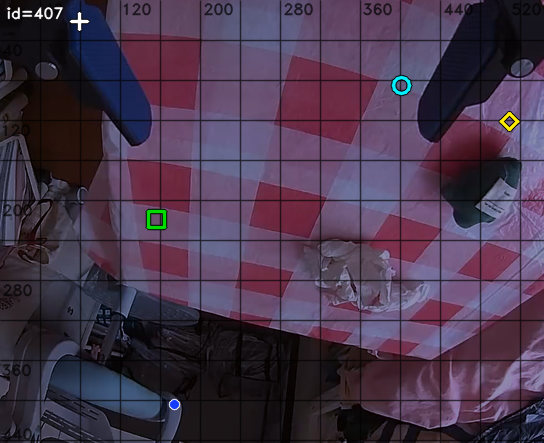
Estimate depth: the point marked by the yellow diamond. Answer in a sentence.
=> The depth of the point marked by the yellow diamond is 7.4 inches.
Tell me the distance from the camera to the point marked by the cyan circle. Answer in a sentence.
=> The point marked by the cyan circle lies at roughly 7.5 inches from the camera.
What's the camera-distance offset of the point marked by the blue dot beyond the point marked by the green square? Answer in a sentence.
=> From the viewpoint, the point marked by the blue dot is farther than the point marked by the green square by approximately 14.5 inches.
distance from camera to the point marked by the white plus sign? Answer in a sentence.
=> From where the picture was taken, the point marked by the white plus sign is about 2.3 inches away.
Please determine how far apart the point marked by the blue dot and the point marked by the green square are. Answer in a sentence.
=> The distance of the point marked by the blue dot from the point marked by the green square is about 22.6 inches.
